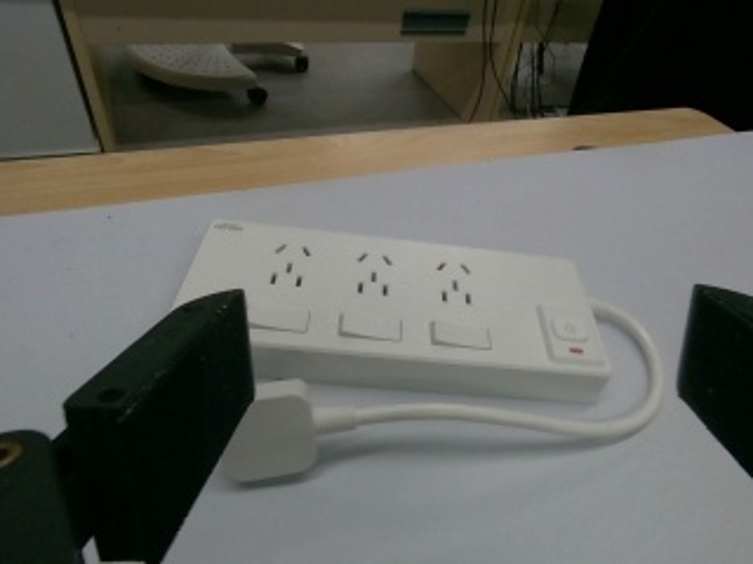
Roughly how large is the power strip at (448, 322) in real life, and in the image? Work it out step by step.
Physical size ≈ 21.0 cm
Endpoints: (180, 292), (601, 339)
Size in the image = √((601 − 180)² + (339 − 292)²) = 424 px
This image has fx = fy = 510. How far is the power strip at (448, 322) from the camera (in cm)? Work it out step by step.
Distance = focal length × physical size / size in the image = 510 × 21.0 / 424 = 25.3 cm
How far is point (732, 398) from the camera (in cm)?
8.5
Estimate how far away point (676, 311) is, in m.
0.328
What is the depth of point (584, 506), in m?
0.224
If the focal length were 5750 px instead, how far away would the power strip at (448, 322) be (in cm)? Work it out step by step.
Distance = focal length × physical size / size in the image = 5750 × 21.0 / 424 = 284.8 cm
